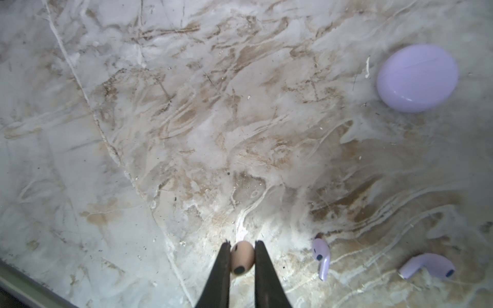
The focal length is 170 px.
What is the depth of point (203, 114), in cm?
18.9
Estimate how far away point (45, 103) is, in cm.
24.5
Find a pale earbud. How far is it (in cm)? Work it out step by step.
Pixel: (321, 252)
Endpoints: (319, 238), (323, 280)
Size in the image = sqrt((323 - 319)^2 + (280 - 238)^2) = 42 px
Physical size ≈ 3.4 cm
Distance from the camera = focal length * physical size / size in the image = 170 * 3.4 / 42 = 13.8 cm
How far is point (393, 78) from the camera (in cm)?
13.7
